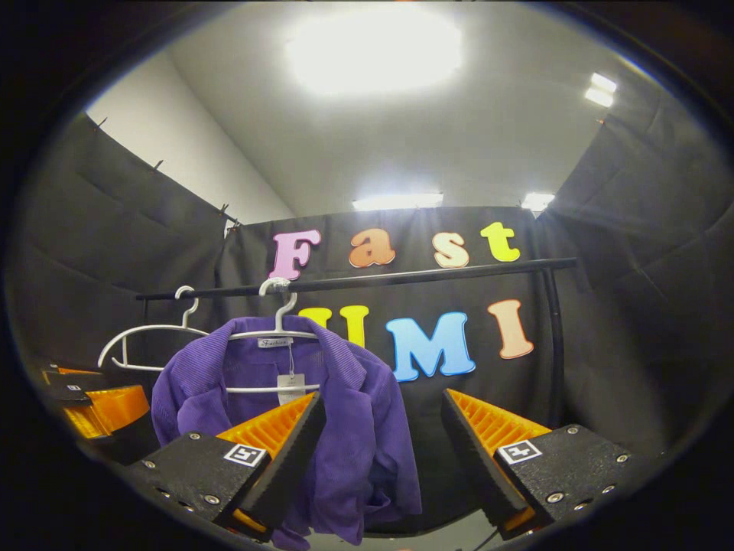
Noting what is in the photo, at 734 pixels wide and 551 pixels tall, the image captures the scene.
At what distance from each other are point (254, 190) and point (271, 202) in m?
0.34

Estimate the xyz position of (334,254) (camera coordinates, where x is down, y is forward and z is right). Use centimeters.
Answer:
(-11.6, 118.7, -15.9)

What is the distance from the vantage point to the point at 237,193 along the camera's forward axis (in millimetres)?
2117

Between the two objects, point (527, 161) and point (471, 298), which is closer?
point (471, 298)

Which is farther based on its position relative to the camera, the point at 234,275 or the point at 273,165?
the point at 273,165

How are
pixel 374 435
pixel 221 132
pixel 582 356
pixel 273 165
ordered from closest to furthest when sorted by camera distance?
pixel 374 435, pixel 582 356, pixel 221 132, pixel 273 165

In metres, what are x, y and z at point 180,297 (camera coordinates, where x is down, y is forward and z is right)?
(0.045, 0.376, -0.368)

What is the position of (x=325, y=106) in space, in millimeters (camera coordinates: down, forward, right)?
(-1617, 1588, -381)

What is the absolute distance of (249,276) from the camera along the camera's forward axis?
1.14 m

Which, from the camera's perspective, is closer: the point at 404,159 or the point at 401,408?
the point at 401,408

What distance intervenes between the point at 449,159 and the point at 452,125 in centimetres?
50.3

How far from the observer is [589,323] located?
23.55 inches

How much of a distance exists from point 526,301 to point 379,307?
2.182ft

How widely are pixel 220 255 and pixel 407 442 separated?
1326 millimetres

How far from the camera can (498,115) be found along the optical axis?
1.51m

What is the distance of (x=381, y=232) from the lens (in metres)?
1.22

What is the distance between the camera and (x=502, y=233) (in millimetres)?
1125

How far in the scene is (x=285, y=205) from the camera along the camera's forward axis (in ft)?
9.83

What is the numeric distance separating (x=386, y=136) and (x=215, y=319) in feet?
7.05

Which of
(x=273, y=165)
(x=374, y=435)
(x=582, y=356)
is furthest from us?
(x=273, y=165)

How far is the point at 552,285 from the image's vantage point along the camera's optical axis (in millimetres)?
249

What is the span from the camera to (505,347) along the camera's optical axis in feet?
2.78

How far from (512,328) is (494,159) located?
219.4 centimetres
